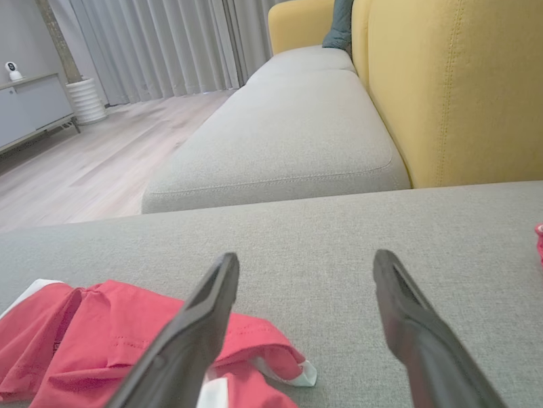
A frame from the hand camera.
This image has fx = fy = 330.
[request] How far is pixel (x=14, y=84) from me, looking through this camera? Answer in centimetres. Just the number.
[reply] 252.4
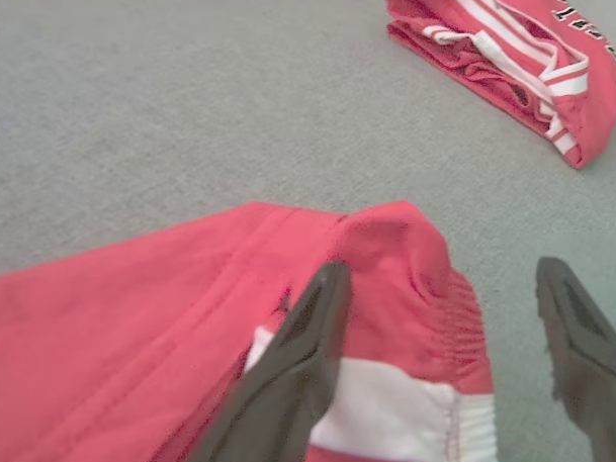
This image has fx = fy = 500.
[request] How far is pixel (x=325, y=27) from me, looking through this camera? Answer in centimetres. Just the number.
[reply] 35.1
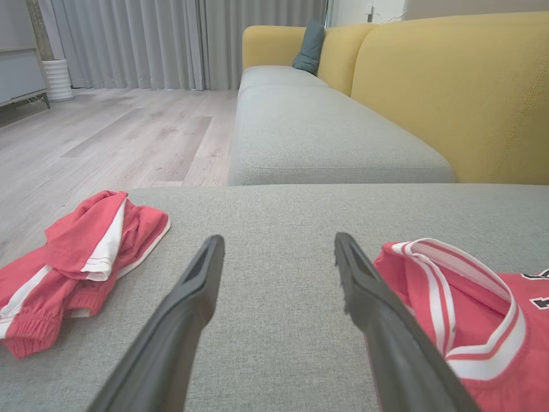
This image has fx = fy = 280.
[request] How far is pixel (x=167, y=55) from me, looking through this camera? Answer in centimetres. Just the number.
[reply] 334.6
